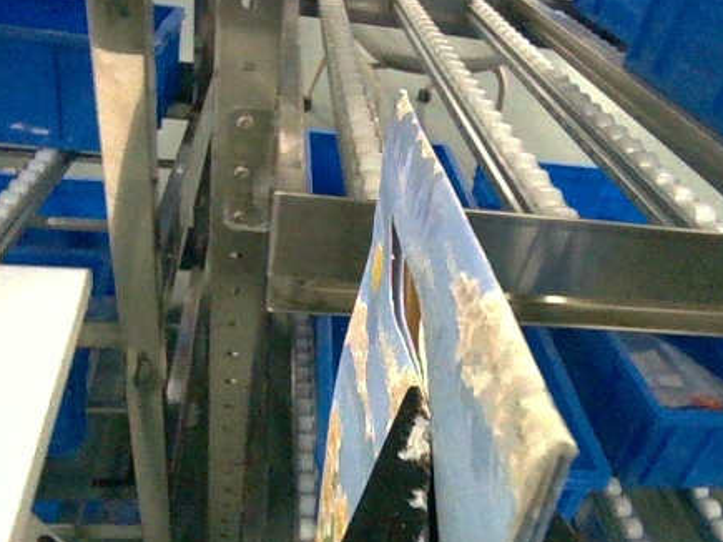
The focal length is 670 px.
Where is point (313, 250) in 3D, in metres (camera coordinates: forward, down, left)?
(0.491, -0.015, 0.034)

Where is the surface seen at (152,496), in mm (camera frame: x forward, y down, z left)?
(867, 291, 268)

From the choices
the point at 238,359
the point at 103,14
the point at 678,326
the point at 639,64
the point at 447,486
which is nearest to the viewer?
the point at 447,486

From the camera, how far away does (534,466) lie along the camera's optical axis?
0.060 metres

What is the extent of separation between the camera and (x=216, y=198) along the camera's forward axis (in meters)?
0.579

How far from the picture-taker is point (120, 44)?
48.2 cm

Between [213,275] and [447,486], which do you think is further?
[213,275]

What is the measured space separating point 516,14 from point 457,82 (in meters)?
0.507

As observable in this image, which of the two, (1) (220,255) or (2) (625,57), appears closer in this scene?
(1) (220,255)

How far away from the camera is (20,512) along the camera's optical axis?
415 mm

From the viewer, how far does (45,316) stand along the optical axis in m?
0.541

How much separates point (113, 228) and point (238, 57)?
19.5cm

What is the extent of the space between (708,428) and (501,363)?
0.992 m

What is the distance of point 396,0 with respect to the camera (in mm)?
1244

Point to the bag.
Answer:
[462, 398]

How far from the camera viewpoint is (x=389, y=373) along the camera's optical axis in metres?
0.121

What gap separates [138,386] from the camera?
74.2cm

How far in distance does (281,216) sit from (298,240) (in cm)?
2.2
